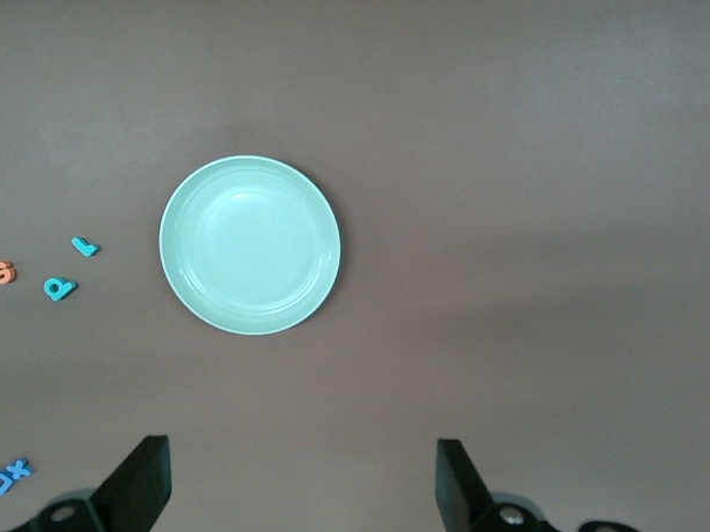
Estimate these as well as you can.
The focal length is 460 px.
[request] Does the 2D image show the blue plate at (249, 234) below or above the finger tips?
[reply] In the 2D image, the blue plate at (249, 234) is above the finger tips.
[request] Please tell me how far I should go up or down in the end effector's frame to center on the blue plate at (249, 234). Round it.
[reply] It's 7 centimeters up.
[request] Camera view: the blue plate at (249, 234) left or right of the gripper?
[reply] Left, no doubt.
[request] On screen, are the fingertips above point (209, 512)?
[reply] Yes.
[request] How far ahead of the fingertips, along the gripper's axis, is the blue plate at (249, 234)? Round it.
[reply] 36 centimeters in the pointing direction.
